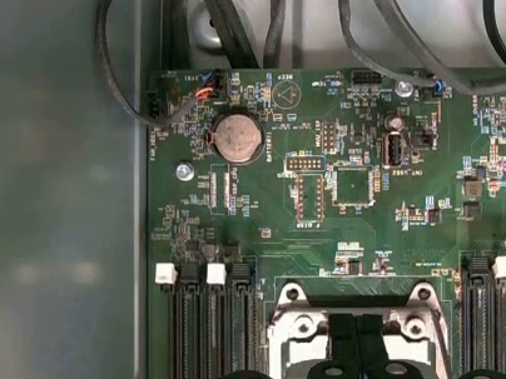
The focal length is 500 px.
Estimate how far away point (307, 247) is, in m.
0.213
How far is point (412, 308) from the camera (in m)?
0.207
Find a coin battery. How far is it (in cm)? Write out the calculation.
Location: (233, 139)
Edge pixels: (212, 138), (263, 138)
Apparent size = 263 − 212 = 51 px
Real size ≈ 2.2 cm
Distance = focal length × real size / apparent size = 500 × 2.2 / 51 = 21.6 cm
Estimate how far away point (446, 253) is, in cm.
21.2
